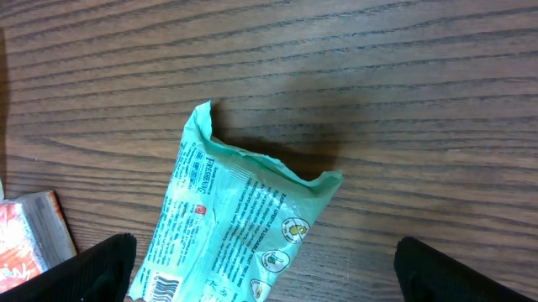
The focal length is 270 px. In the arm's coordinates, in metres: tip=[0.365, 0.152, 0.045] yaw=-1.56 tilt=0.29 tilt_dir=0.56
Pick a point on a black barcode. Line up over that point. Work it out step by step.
Black barcode: at (164, 288)
Going straight down, the gripper lands at: (275, 220)
Error right in the image ~ -0.062 m
Error up in the image ~ -0.049 m
Image right, in the arm's axes = (cos(yaw), sin(yaw)) = (cos(-1.56), sin(-1.56)) = (0.011, -1.000)
Image up, in the arm's axes = (-sin(yaw), cos(yaw)) = (1.000, 0.011)
Move = error right * image right + error up * image up = -0.062 * (0.011, -1.000) + (-0.049) * (1.000, 0.011) = (-0.050, 0.061) m
New position = tip + move = (0.365, 0.152) + (-0.050, 0.061) = (0.315, 0.213) m
Distance to move = sqrt((-0.050)**2 + 0.061**2) = 0.079 m
Lined up already (within 0.02 m)? 0.079 >= 0.02, so no
